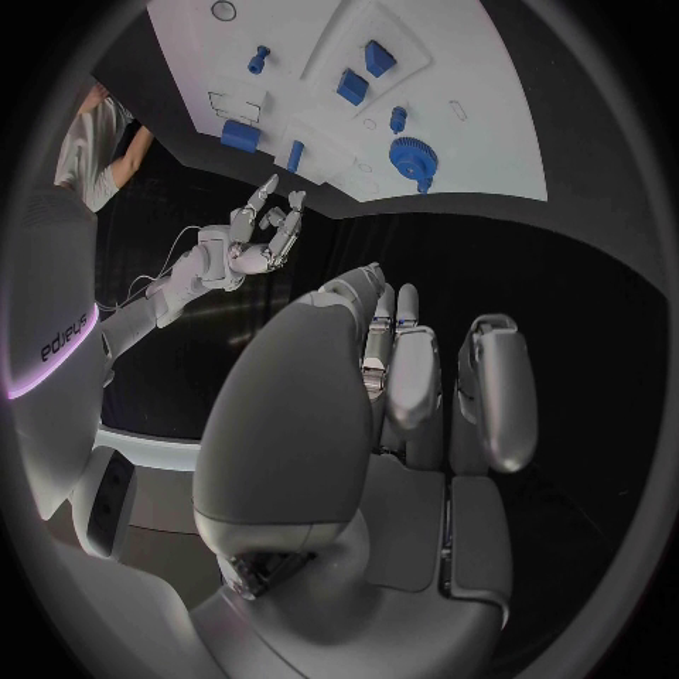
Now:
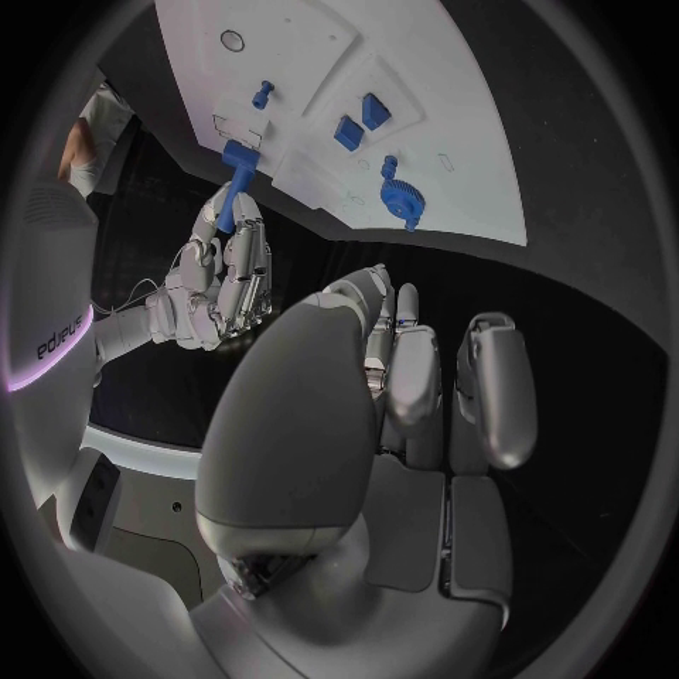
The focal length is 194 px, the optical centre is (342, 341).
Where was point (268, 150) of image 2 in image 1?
[267, 125]
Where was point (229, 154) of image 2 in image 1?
[228, 135]
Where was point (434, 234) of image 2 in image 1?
[448, 196]
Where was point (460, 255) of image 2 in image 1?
[475, 218]
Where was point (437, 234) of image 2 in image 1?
[451, 195]
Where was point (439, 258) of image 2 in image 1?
[453, 223]
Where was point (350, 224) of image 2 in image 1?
[357, 197]
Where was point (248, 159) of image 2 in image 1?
[247, 137]
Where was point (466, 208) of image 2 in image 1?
[481, 162]
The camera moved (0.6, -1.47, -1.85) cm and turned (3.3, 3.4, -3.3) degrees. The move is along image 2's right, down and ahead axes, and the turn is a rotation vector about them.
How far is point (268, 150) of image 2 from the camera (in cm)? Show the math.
Same point in image 1: (267, 125)
Lens distortion: too large to triangulate
Depth ≈ 22.9 cm
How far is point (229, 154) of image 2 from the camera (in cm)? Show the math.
Same point in image 1: (228, 135)
Lens distortion: too large to triangulate
Depth ≈ 21.9 cm
